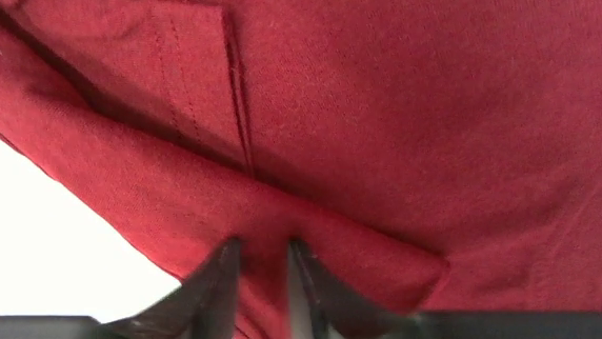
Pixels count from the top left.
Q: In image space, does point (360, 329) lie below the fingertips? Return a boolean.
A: True
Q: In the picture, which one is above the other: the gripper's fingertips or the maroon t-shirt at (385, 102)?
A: The maroon t-shirt at (385, 102)
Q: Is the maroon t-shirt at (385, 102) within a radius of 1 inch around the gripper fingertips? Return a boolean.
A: False
